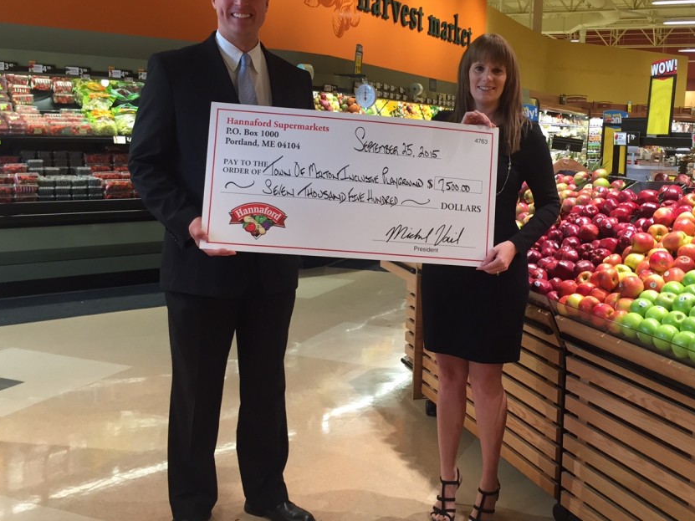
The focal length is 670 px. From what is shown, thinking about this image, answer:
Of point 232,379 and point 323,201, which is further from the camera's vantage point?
point 232,379

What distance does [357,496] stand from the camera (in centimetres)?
273

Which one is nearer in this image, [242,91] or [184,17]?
[242,91]

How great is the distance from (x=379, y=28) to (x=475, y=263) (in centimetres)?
723

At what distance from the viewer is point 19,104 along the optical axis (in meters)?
6.04

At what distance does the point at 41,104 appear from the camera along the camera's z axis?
6.18 m

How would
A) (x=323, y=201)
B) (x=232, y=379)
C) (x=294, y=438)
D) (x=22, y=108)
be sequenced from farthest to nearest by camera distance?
(x=22, y=108) → (x=232, y=379) → (x=294, y=438) → (x=323, y=201)

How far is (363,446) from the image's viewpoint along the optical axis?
3182mm

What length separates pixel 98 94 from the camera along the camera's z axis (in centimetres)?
645

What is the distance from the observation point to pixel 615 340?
2.19 meters

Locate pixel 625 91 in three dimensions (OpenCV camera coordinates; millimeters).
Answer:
(7747, -4714, 18498)

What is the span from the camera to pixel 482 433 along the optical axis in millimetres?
2439

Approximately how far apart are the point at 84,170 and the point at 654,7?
1975cm

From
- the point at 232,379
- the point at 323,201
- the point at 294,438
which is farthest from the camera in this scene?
the point at 232,379

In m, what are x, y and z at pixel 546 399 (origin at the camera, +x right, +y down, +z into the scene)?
(0.76, 0.53, 2.57)

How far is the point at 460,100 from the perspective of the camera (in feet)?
7.62

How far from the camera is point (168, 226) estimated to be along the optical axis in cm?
205

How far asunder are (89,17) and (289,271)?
191 inches

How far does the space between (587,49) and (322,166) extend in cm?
1734

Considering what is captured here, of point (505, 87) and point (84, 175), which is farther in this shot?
point (84, 175)

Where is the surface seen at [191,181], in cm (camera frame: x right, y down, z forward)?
(-49, -25, 212)

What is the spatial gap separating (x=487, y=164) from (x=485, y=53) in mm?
366

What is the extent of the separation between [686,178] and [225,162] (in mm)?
2719
